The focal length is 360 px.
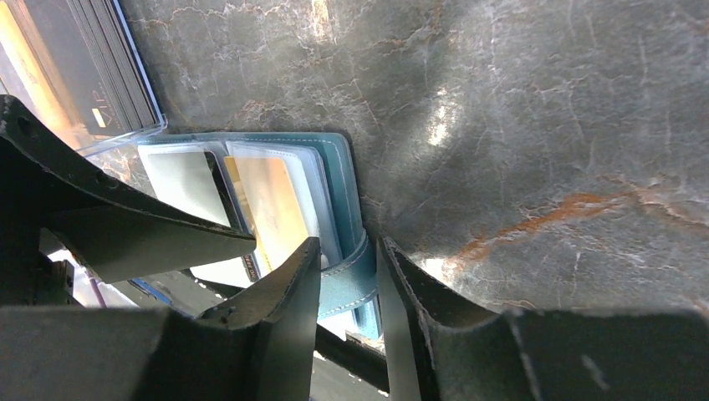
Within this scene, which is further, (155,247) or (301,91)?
(155,247)

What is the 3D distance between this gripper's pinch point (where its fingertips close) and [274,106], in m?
0.07

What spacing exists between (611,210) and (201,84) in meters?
0.18

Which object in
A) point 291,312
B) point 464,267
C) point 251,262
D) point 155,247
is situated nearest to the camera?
point 291,312

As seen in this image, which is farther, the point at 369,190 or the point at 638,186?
the point at 369,190

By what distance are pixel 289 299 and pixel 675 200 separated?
0.315 feet

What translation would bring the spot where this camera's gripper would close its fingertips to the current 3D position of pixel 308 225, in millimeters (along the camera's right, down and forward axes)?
(-18, -7, 10)

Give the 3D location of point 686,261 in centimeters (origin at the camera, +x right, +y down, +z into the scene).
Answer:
(8.6, 1.5, 9.2)

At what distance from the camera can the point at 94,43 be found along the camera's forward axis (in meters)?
0.20

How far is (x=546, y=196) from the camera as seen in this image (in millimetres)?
105

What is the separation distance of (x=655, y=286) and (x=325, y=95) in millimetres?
119

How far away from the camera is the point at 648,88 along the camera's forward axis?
0.08 m

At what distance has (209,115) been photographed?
0.18 metres

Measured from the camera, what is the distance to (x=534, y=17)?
0.09 metres

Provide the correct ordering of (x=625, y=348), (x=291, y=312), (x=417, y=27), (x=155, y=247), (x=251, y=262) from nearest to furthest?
(x=625, y=348) < (x=291, y=312) < (x=417, y=27) < (x=155, y=247) < (x=251, y=262)

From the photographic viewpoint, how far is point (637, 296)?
4.04 inches

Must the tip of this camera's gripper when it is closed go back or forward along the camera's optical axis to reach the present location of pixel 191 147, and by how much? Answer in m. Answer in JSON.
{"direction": "forward", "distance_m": 0.039}

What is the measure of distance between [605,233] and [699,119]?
3.5cm

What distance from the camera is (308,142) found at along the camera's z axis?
0.14 metres

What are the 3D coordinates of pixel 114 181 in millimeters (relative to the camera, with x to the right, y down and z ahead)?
(-98, -8, 147)

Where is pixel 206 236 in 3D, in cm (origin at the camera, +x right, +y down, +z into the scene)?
(-7.0, 1.6, 17.4)

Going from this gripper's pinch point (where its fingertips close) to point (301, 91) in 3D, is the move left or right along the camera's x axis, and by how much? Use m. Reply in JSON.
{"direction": "left", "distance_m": 0.019}

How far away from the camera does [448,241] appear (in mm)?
133

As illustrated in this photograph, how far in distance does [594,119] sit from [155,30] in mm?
195

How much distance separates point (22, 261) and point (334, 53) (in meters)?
0.13

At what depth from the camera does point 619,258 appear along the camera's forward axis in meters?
0.10

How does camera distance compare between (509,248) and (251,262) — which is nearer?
(509,248)
